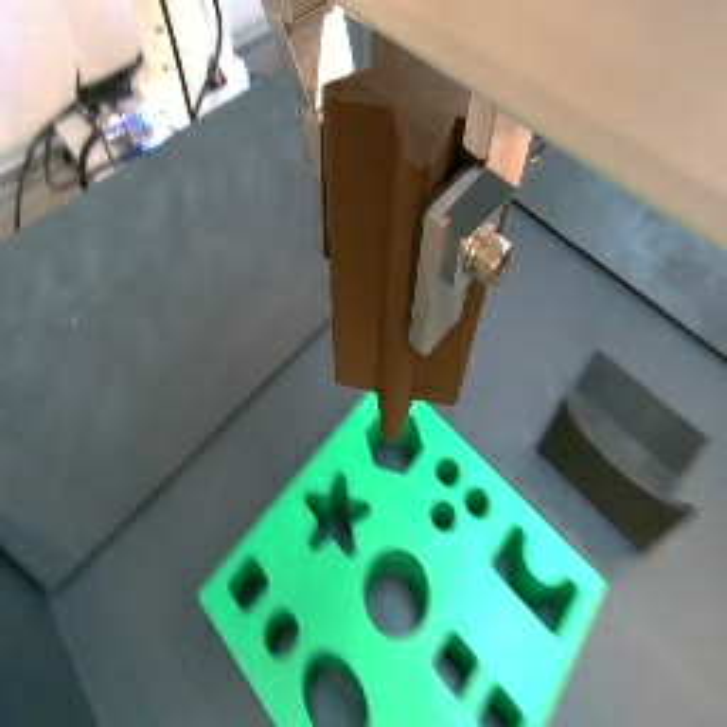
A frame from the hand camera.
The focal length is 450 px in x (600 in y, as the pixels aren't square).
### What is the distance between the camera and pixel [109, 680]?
367 millimeters

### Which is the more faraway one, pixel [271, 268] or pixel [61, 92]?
pixel [61, 92]

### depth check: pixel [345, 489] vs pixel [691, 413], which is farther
pixel [691, 413]

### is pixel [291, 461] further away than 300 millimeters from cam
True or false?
true

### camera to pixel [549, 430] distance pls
440 millimeters

